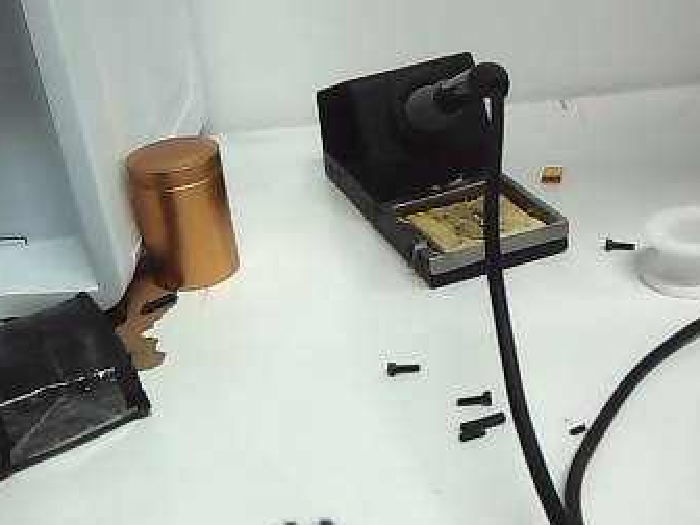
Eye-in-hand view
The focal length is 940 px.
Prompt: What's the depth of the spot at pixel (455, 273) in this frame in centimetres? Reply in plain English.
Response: Roughly 45.0 centimetres.

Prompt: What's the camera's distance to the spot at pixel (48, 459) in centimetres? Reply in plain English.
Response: It's 36.3 centimetres away.

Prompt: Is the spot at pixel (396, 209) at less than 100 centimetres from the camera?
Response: yes

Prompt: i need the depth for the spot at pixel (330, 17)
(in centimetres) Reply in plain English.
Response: It's 63.2 centimetres away.

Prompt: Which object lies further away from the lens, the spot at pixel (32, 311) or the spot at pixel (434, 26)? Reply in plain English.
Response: I'd go with the spot at pixel (434, 26).

